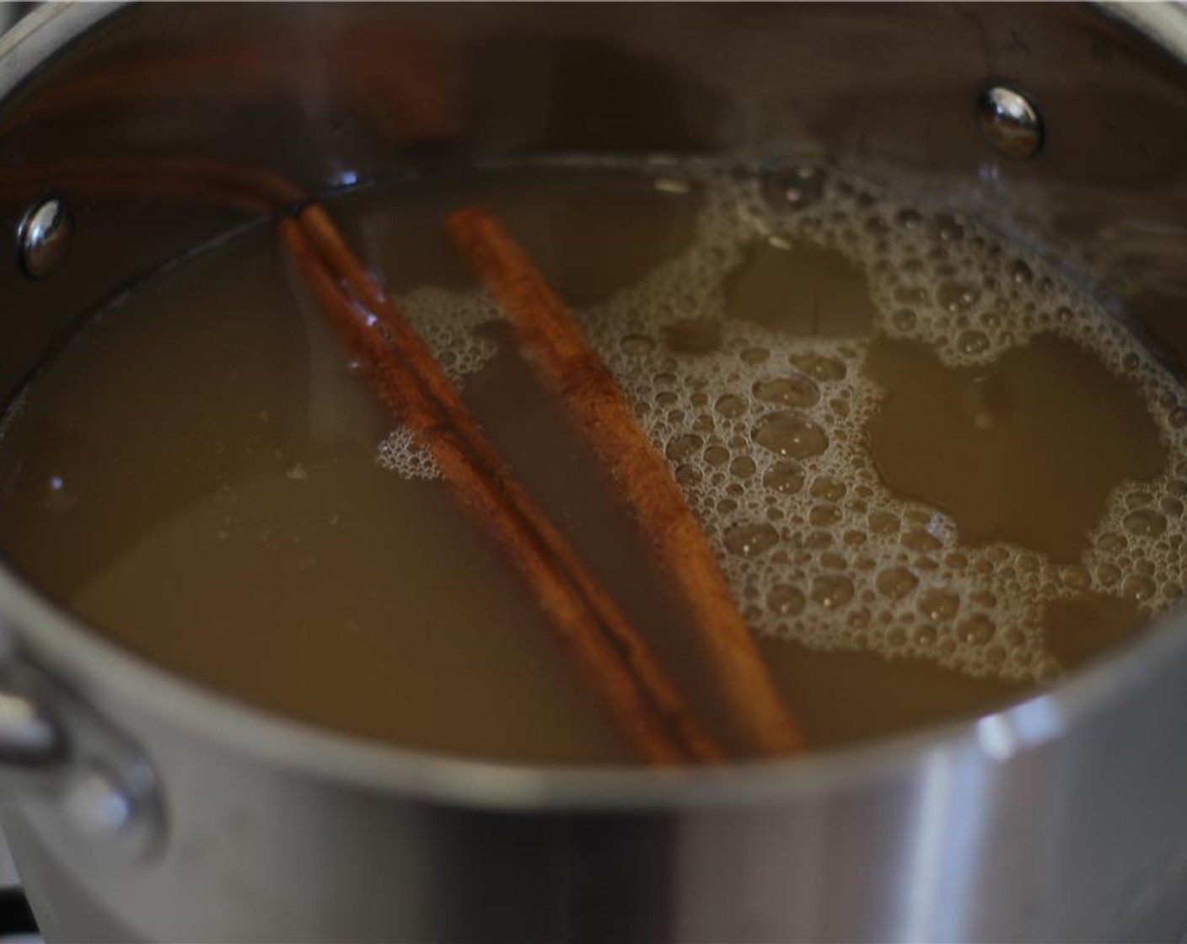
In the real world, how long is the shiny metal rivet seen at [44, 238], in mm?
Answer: I'd put the shiny metal rivet seen at [44, 238] at 13 millimetres.
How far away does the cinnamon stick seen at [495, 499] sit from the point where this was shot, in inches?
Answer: It's about 15.4 inches away.
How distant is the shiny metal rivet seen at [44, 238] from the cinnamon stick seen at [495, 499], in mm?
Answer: I get 86 millimetres.
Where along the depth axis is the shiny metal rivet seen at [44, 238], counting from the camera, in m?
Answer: Looks like 0.410 metres.
